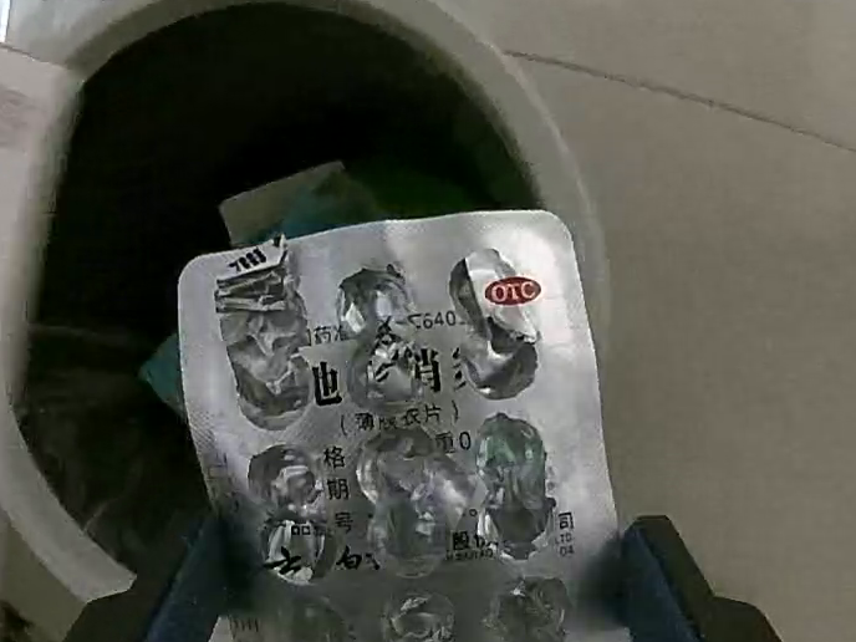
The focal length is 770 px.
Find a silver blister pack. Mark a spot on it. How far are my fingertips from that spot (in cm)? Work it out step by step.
Where the fingertips would meet: at (422, 542), depth ≈ 12.9 cm
Silver blister pack: at (395, 386), depth ≈ 12.0 cm
Ahead = object depth - fingertip depth = 12.0 - 12.9 = -0.9 cm
Right of the fingertips ≈ -0.4 cm
Down from the fingertips ≈ -2.8 cm
Straight-line distance = √(ahead² + right² + down²) = √((-0.9)² + (-0.4)² + (-2.8)²) = 3.0 cm
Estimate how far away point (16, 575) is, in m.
0.586
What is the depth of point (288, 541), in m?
0.118
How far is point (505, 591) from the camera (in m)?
0.116
